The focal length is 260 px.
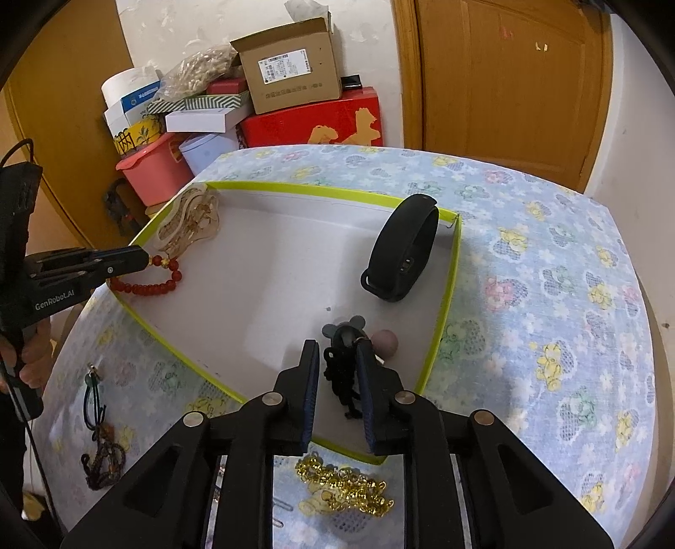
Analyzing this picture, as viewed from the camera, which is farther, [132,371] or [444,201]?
[444,201]

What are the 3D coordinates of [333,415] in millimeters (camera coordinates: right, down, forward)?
(-2, 68, 121)

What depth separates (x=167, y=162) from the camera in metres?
0.609

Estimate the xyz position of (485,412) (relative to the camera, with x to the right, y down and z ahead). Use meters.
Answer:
(0.047, 0.041, 0.065)

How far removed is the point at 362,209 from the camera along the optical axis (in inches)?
7.28

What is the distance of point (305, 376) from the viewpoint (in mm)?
91

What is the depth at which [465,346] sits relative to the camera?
133mm

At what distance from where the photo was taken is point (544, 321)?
0.129m

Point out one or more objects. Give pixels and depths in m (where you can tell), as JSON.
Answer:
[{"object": "small pinkish ball", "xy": [386, 342], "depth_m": 0.131}, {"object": "gold chain", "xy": [342, 490]}, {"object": "black knotted cord", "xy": [338, 380]}, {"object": "grey mouse-eared charm", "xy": [344, 332], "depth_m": 0.128}, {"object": "dark braided cord", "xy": [103, 460]}, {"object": "black wristband", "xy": [403, 254], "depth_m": 0.121}]

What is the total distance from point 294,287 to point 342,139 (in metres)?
0.643

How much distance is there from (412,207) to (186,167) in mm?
842

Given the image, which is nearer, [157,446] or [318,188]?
[157,446]

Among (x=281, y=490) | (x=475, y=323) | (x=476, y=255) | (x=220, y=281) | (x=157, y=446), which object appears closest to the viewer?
(x=157, y=446)

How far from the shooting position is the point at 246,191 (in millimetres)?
226

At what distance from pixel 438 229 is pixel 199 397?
0.630 feet

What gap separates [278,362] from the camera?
144 millimetres

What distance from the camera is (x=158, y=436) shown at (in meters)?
0.119

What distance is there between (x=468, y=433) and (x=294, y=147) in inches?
14.52
